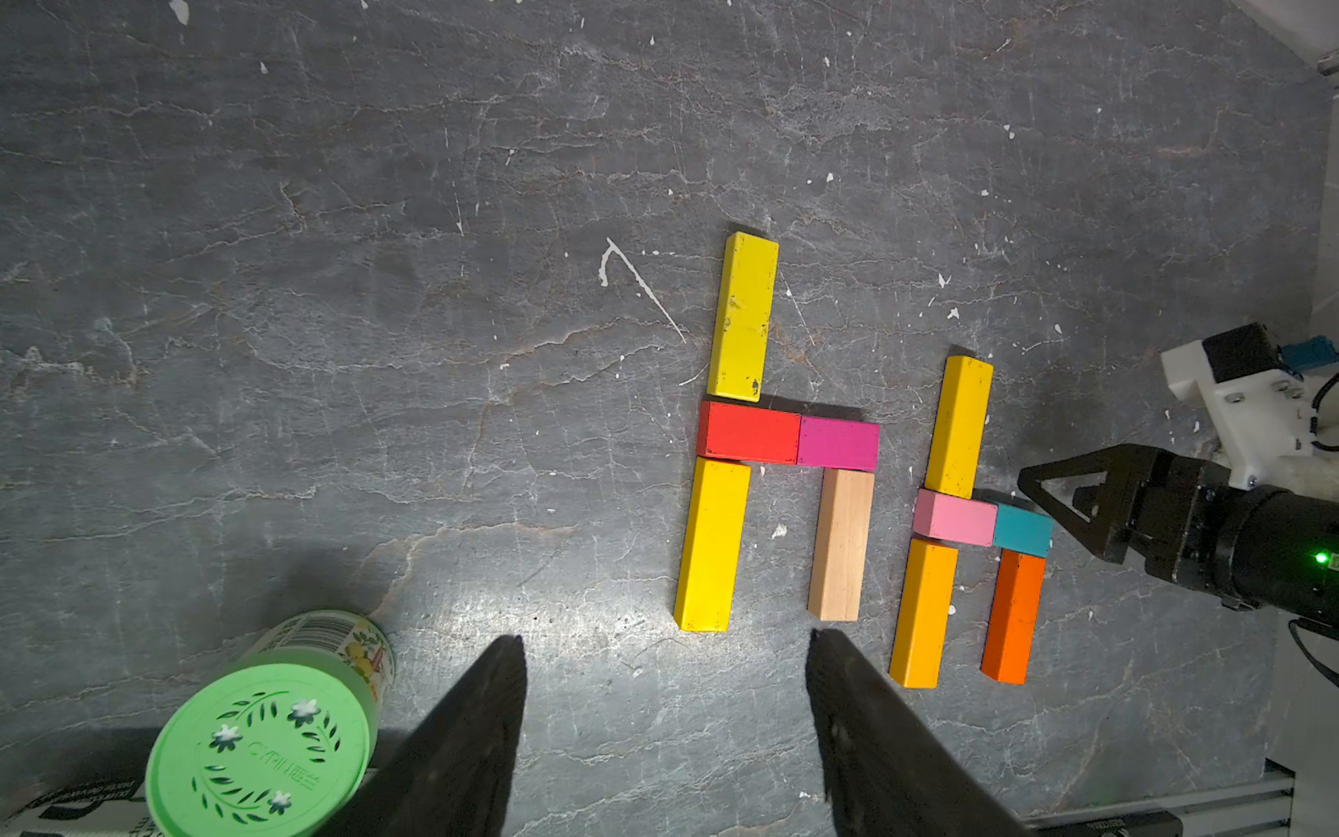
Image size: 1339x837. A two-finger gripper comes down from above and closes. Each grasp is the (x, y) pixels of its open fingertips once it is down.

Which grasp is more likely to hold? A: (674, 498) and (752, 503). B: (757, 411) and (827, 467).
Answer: A

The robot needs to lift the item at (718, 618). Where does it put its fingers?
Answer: [[669, 511], [752, 515]]

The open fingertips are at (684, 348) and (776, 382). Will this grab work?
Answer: Yes

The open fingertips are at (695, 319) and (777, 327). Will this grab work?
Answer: Yes

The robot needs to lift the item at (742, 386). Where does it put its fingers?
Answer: [[697, 310], [775, 329]]

